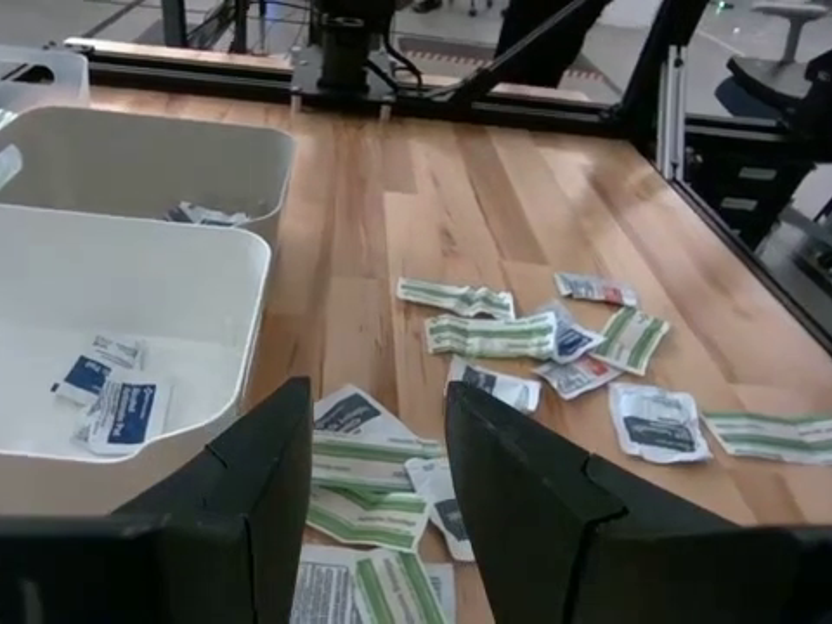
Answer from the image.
Planning a pinch grasp: is the small packet at (654, 413) narrower than the 7 centimetres finger gap?
Answer:
Yes.
Please give distance of the dark blue label at (137, 392) from the thin packet at (581, 286).
Answer:
The distance separating the dark blue label at (137, 392) and the thin packet at (581, 286) is roughly 32.7 centimetres.
What distance separates the small packet at (654, 413) from the camera?
Answer:
Along the camera's viewing axis, the small packet at (654, 413) is 32.9 centimetres out.
